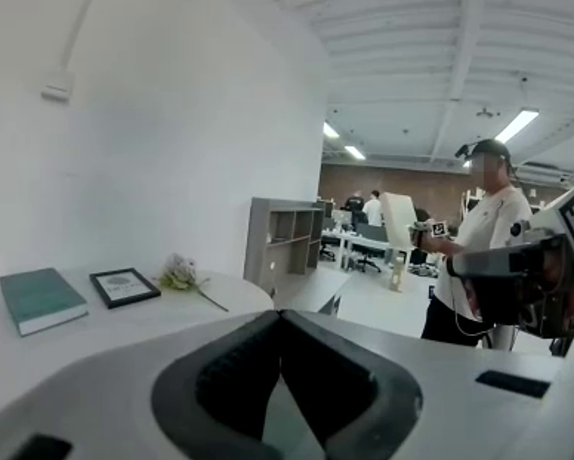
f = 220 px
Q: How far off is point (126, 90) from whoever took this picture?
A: Judging by eye, point (126, 90) is 589 mm from the camera.
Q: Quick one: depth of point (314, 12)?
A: Along the camera's viewing axis, point (314, 12) is 1340 mm out.
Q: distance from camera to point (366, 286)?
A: The depth of point (366, 286) is 3478 mm.
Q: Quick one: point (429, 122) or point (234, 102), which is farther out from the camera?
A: Comparing how far point (234, 102) and point (429, 122) are from the camera, the farther is point (429, 122).
